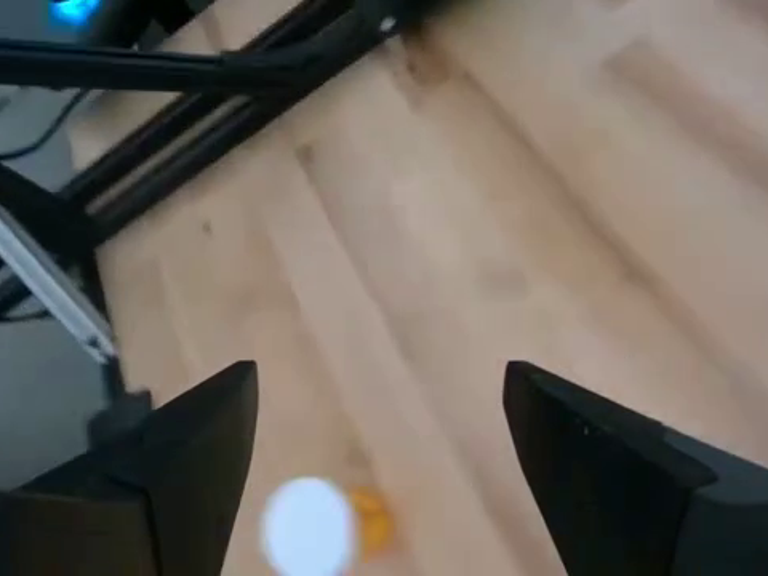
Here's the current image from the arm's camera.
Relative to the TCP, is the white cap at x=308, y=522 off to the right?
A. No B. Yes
A
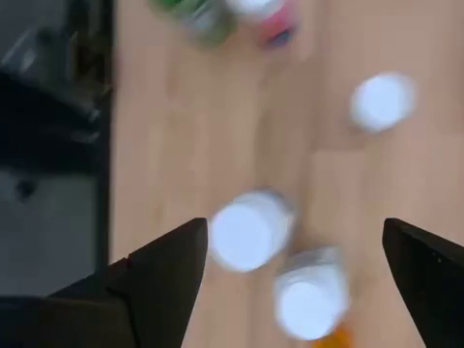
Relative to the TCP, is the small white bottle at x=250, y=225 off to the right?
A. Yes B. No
B
